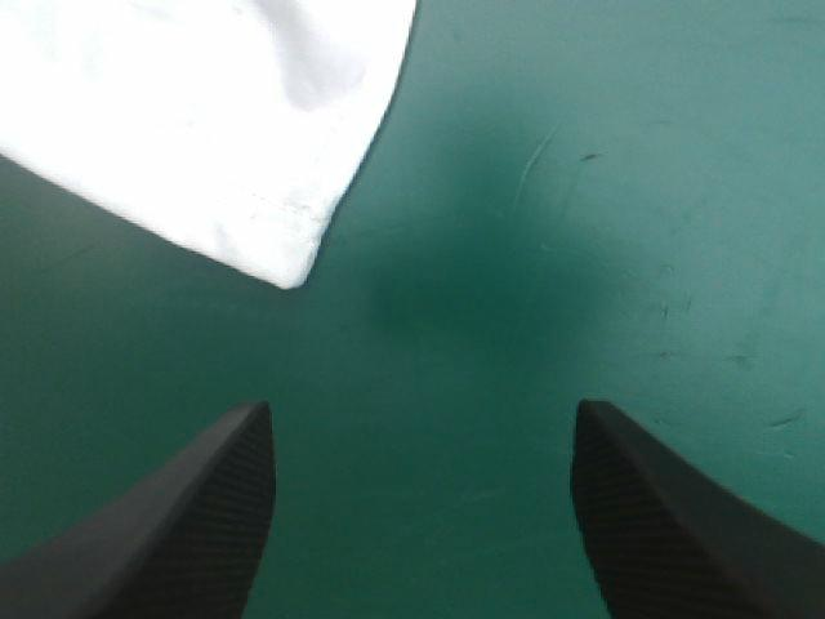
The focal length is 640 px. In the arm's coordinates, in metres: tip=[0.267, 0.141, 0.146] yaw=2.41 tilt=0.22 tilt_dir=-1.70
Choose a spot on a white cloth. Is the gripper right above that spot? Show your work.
White cloth: at (215, 121)
Going straight down, the gripper lands at: (445, 348)
Gap right in the image ≈ -0.065 m
Gap up in the image ≈ 0.064 m
Image right, in the arm's axes = (cos(yaw), sin(yaw)) = (cos(2.41), sin(2.41)) = (-0.744, 0.668)
Image up, in the arm's axes = (-sin(yaw), cos(yaw)) = (-0.668, -0.744)
Move = gap right × image right + gap up × image up = -0.065 × (-0.744, 0.668) + 0.064 × (-0.668, -0.744) = (0.006, -0.091) m
Goal = tip + move = (0.267, 0.141) + (0.006, -0.091) = (0.273, 0.050) m
Distance to move = √(0.006² + (-0.091)²) = 0.091 m
Lined up (within 0.02 m)? 0.091 ≥ 0.02, so no
